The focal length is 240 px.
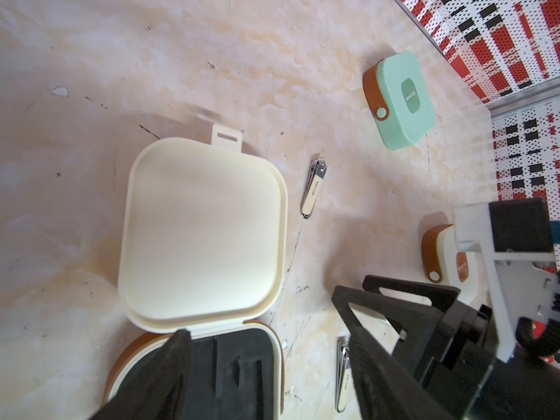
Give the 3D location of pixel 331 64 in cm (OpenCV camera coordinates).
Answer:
(5.8, -15.3, 26.6)

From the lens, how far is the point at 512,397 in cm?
14.0

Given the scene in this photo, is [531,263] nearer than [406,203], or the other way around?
[531,263]

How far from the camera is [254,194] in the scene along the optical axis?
168 mm

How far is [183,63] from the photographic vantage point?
0.167m

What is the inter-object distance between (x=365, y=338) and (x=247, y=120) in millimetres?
166

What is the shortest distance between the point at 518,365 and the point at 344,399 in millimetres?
136

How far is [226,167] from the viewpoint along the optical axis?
0.509 feet

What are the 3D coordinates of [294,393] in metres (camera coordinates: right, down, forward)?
(0.011, 0.141, 0.195)

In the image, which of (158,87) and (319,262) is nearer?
(158,87)

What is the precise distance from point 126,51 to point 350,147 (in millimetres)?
220

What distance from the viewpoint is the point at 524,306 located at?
5.82 inches

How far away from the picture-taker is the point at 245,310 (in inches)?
6.40

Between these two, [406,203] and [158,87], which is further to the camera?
[406,203]

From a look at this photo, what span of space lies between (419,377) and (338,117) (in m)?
0.224

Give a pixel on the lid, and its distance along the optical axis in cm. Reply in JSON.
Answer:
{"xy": [203, 239], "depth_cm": 14.6}

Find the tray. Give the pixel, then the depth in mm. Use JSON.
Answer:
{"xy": [236, 367], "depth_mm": 156}

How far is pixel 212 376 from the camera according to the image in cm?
14.9

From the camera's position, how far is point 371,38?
1.056 ft
